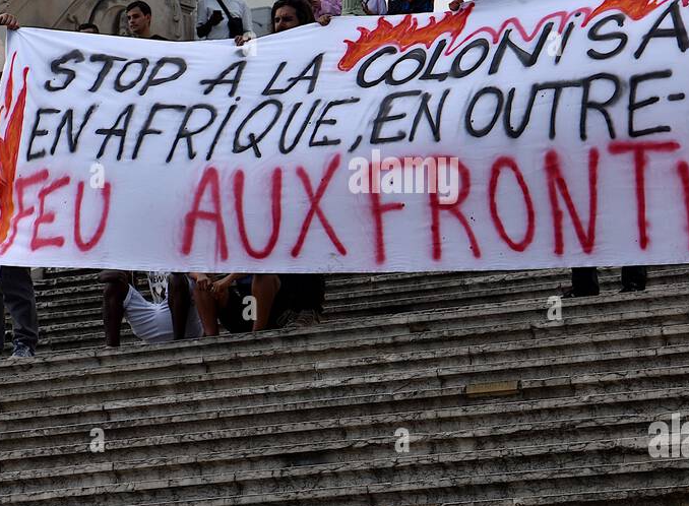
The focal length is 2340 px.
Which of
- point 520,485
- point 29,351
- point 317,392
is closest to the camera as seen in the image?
point 520,485

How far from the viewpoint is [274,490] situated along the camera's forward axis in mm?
9538

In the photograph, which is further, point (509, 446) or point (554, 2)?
point (554, 2)

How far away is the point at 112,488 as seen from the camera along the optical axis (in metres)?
9.94

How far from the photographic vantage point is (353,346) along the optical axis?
1108cm

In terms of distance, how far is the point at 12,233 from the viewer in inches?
499

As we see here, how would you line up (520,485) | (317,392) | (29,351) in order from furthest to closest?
(29,351) > (317,392) > (520,485)

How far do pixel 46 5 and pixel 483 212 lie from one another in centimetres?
1132

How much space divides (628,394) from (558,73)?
8.14 ft

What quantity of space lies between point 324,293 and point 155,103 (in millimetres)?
1373

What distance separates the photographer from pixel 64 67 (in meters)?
13.1

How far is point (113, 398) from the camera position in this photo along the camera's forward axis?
37.2ft

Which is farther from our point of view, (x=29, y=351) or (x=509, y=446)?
(x=29, y=351)

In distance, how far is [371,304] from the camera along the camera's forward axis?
41.5ft

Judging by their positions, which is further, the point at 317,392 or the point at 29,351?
the point at 29,351

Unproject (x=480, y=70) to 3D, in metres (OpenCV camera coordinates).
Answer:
(0.68, -0.92, 11.80)

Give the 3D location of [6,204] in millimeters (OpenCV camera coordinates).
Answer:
(-1841, -263, 12822)

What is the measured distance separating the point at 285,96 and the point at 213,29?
516 centimetres

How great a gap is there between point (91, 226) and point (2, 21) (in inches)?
57.0

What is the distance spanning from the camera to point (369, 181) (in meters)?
11.7

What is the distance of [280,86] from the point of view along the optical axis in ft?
40.7

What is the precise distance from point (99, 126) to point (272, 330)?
181 centimetres

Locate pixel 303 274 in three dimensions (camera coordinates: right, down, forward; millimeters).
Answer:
(-212, 113, 12097)
